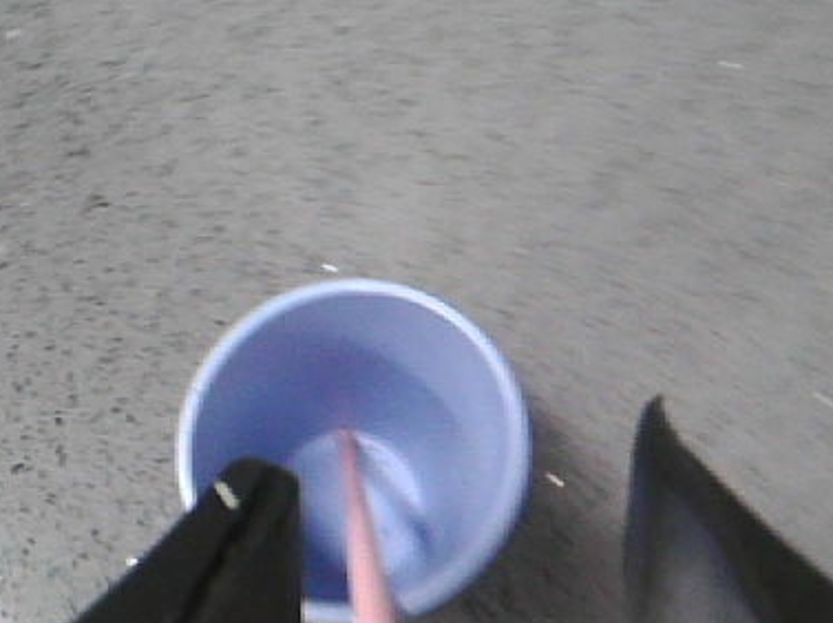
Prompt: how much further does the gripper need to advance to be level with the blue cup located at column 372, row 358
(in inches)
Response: around 6.5 in

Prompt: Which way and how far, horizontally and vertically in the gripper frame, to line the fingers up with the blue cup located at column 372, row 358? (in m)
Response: left 0.022 m / down 0.064 m

